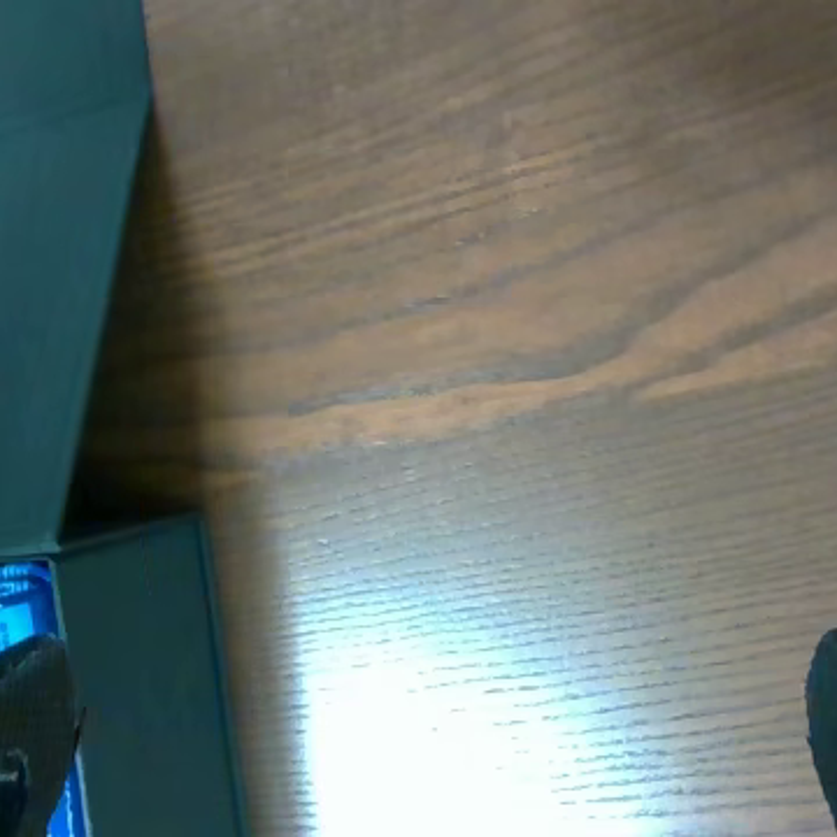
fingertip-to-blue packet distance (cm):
18.1
